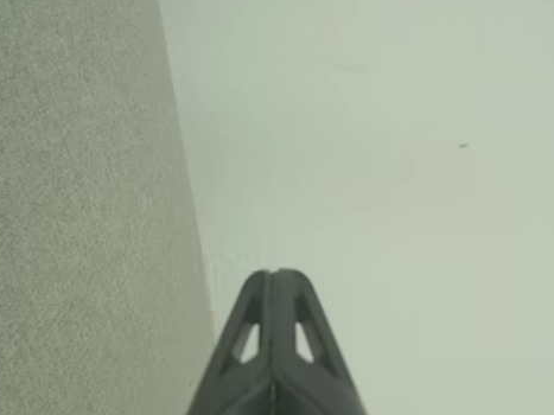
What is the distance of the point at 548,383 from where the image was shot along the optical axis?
691 millimetres

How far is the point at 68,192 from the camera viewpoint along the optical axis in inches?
7.88

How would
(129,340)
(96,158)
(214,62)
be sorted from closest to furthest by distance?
(96,158) < (129,340) < (214,62)

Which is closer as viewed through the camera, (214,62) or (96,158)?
(96,158)

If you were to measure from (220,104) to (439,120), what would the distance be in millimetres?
223

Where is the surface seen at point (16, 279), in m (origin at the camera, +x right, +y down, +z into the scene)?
(-0.078, 0.022, 0.170)

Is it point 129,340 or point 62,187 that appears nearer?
point 62,187

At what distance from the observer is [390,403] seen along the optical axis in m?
0.755

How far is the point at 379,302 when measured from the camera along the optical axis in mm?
691

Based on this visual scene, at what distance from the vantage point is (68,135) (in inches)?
7.81

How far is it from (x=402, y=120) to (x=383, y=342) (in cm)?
28.5

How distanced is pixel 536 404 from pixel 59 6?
713mm

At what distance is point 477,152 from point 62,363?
1.627ft

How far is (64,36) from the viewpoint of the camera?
195 mm

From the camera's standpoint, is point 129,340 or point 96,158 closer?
point 96,158

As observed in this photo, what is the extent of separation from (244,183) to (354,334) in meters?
0.236

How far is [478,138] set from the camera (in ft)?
1.919

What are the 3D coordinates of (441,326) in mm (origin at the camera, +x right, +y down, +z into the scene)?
(196, 143, 690)

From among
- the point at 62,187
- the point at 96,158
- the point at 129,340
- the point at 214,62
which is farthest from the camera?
the point at 214,62

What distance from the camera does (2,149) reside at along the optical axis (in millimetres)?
164

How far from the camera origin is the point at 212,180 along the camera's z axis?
0.647 m

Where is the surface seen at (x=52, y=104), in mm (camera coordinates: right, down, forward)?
(-74, -34, 189)

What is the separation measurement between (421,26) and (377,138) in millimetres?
116
